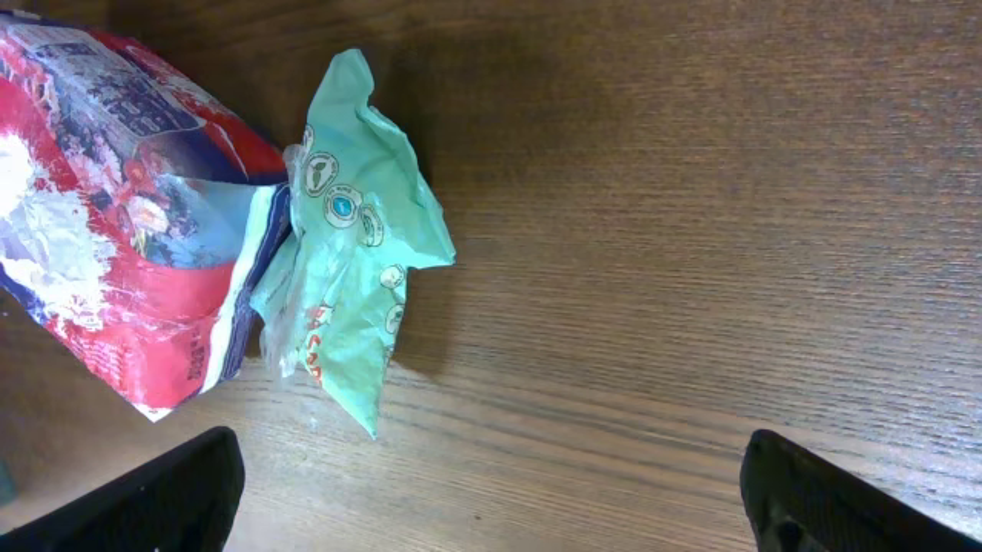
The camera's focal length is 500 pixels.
- Which way in the image would the wrapper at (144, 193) need to slide to cover the mint-green toilet tissue pack, right or left?
- Right
- In the camera view, does sliding the mint-green toilet tissue pack toward the wrapper mean moving it right or left?
- Left
